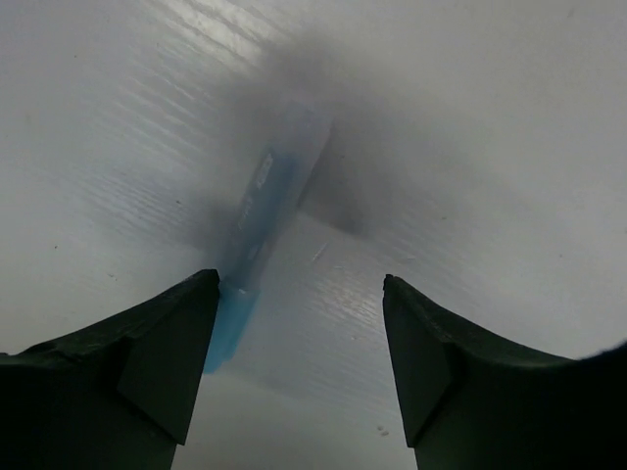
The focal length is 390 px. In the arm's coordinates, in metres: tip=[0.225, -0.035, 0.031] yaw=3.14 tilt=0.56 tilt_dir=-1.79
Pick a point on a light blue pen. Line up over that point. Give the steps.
Light blue pen: pixel (290, 156)
Spot straight below the gripper: (294, 262)
Gap right in the image ≈ -0.001 m
Gap up in the image ≈ 0.046 m
Image right, in the arm's axes = (cos(yaw), sin(yaw)) = (cos(3.14), sin(3.14)) = (-1.000, 0.002)
Image up, in the arm's axes = (-sin(yaw), cos(yaw)) = (-0.002, -1.000)
Move = gap right × image right + gap up × image up = -0.001 × (-1.000, 0.002) + 0.046 × (-0.002, -1.000) = (0.001, -0.046) m
New position = tip + move = (0.225, -0.035) + (0.001, -0.046) = (0.226, -0.081) m
Distance to move = √(0.001² + (-0.046)²) = 0.046 m
Lined up before the move (within 0.02 m)? 0.046 ≥ 0.02, so no
